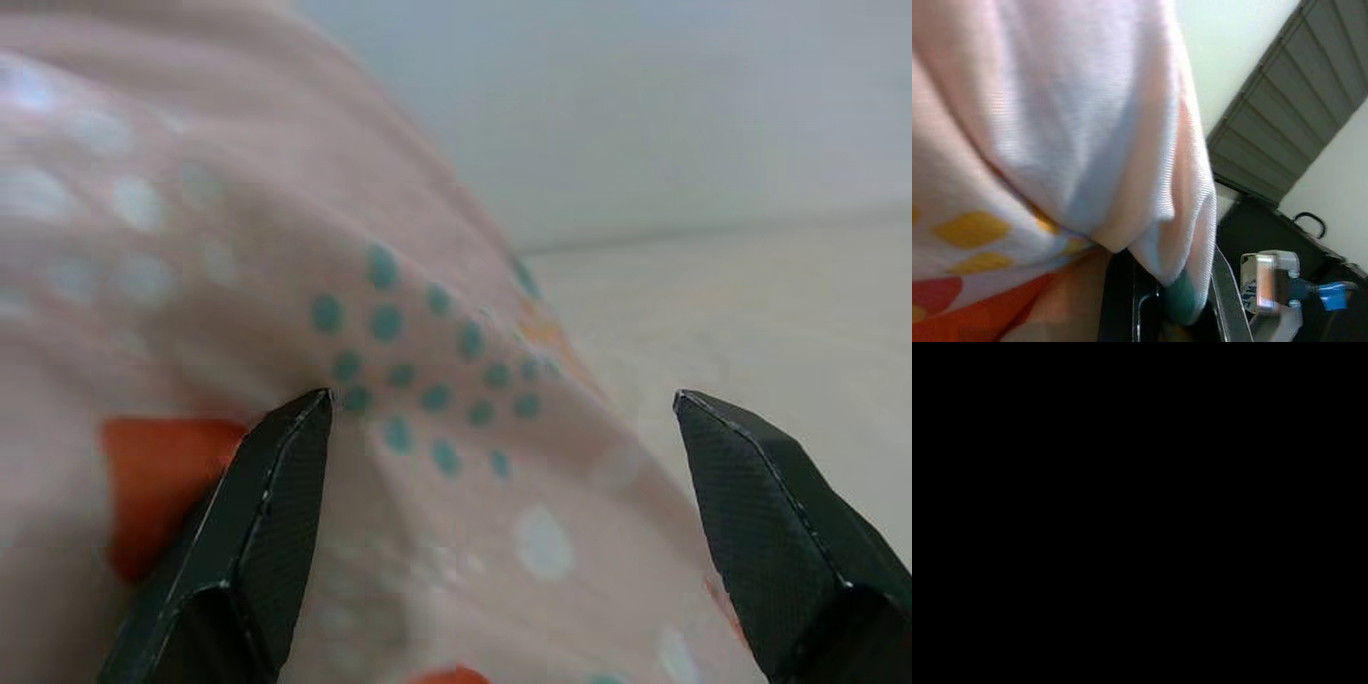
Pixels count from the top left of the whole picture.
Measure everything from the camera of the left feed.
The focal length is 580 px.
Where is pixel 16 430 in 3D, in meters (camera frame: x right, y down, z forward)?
(-0.057, 0.012, 0.074)

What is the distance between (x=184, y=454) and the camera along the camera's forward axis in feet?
0.275

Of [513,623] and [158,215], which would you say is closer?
[158,215]

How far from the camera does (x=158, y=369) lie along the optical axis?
0.087 metres

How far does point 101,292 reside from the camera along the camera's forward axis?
0.268 ft

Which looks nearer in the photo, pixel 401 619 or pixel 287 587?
pixel 287 587

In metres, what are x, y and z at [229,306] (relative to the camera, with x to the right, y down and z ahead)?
(-0.036, -0.004, 0.091)

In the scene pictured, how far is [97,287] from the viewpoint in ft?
0.267

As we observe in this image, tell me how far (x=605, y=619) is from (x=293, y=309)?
0.101m

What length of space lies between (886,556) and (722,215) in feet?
2.996

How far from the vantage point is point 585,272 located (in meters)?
0.920

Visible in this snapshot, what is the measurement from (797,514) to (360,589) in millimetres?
73

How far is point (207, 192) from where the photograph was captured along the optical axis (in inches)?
3.57

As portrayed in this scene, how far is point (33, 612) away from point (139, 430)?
0.080 ft

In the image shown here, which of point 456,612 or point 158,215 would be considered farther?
point 456,612

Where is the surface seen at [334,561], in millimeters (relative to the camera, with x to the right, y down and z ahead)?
(-22, 41, 105)

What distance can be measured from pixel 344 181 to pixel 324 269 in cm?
4.1

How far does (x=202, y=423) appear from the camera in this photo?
91 millimetres

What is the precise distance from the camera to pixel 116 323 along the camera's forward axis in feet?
0.271

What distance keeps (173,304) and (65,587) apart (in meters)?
0.039

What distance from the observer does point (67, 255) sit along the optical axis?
0.080m
